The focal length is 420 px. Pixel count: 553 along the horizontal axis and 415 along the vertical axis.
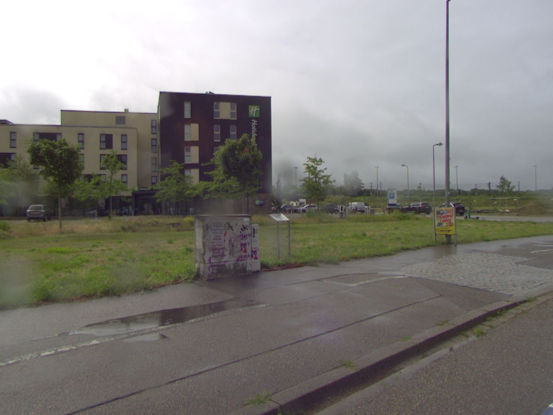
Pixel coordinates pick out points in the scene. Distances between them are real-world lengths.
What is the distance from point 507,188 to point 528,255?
73874 millimetres

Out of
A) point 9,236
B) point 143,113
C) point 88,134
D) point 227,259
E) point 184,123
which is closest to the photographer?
point 227,259

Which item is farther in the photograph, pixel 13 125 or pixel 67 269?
pixel 13 125

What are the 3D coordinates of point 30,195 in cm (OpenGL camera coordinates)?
(-3135, 143, -5004)

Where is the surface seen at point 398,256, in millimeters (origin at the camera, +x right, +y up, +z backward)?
(3228, -1264, -11724)

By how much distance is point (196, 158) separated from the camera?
5600 cm

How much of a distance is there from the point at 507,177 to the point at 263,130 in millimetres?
46126

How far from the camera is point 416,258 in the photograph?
11.3 meters

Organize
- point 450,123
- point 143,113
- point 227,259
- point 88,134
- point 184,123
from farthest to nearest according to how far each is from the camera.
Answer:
point 143,113
point 88,134
point 184,123
point 450,123
point 227,259

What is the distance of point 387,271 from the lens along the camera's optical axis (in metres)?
9.07

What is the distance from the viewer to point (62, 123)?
6212 cm

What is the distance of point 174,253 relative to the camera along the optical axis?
1148 cm

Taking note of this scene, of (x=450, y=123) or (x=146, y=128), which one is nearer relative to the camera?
(x=450, y=123)

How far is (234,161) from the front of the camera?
26.7 m

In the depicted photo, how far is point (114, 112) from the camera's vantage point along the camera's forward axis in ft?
212

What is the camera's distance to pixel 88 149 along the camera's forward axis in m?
60.6

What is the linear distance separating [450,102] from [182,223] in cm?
1426

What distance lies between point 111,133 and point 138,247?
178 feet

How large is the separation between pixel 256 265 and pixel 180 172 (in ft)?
161

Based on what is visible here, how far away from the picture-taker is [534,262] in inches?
435

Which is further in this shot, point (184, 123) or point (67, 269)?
point (184, 123)

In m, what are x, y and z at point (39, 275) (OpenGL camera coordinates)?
(-4.54, -1.26, -7.58)

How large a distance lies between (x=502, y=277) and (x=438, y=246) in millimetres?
5591
